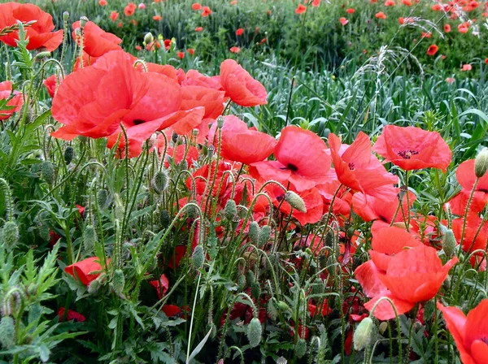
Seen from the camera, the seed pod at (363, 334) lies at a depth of 57cm.
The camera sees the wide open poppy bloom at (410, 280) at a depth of 59cm.
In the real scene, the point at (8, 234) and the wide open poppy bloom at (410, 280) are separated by 28cm, point to point.
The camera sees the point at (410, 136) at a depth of 79cm.
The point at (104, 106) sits 62cm from the camera.
